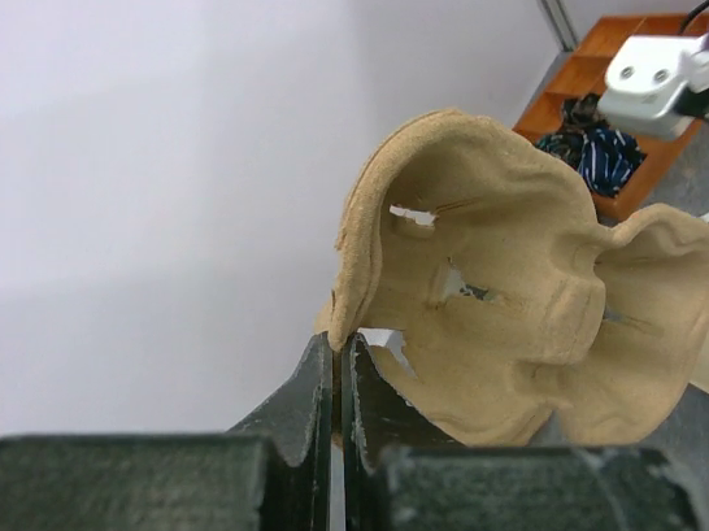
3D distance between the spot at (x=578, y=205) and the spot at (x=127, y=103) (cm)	57
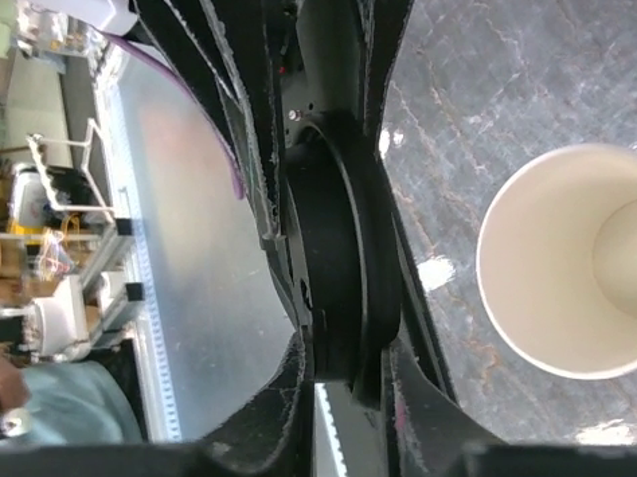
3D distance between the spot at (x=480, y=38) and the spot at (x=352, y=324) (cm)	27
